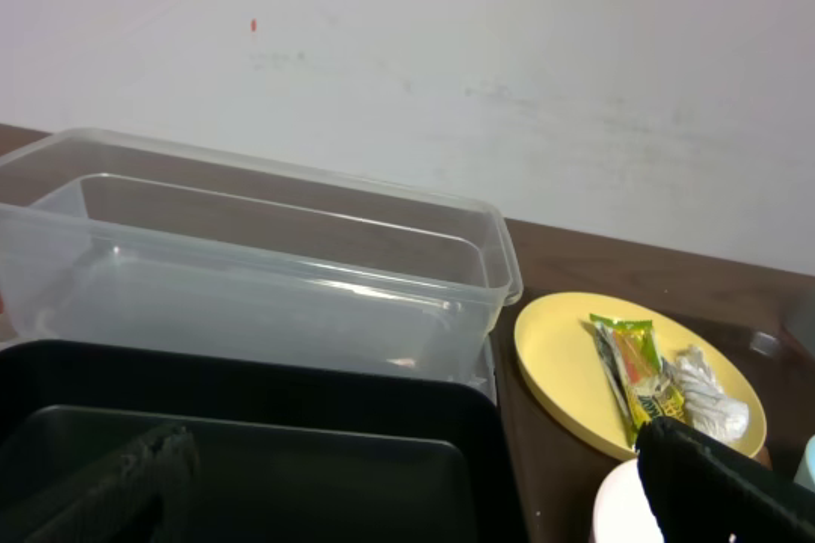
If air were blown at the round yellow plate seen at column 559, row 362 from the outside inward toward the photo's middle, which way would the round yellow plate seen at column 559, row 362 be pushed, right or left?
left
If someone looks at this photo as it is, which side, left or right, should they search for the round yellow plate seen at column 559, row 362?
right
